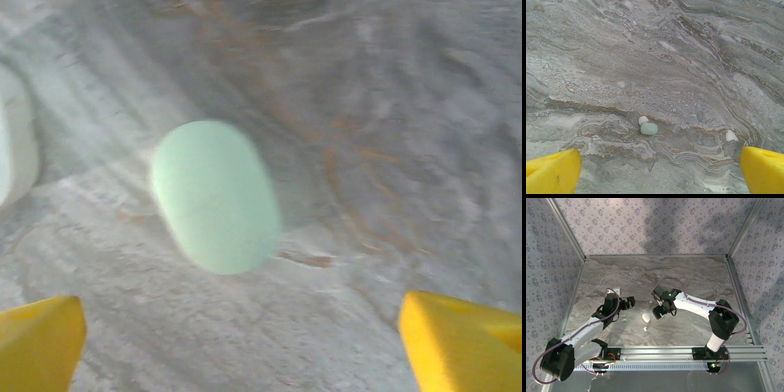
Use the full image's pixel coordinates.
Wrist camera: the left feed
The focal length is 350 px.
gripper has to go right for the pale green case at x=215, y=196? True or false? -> False
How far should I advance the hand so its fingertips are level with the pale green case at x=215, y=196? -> 6.3 centimeters
